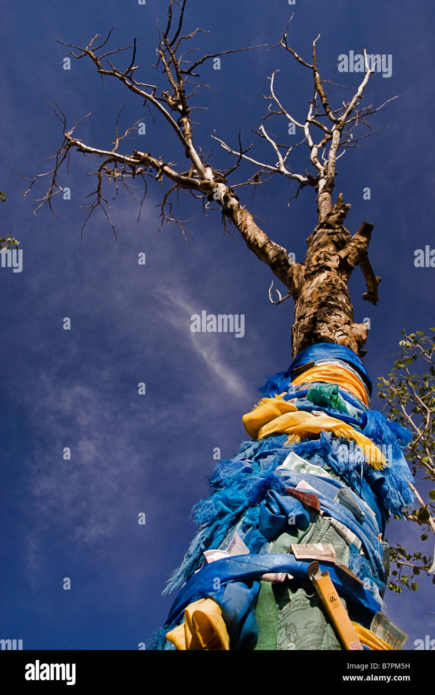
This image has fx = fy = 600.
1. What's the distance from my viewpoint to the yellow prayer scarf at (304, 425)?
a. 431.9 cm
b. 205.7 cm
b.
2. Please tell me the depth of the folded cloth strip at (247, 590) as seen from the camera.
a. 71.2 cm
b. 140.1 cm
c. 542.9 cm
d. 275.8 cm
b.
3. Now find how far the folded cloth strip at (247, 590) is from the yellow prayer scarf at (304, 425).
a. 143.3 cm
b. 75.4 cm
b.
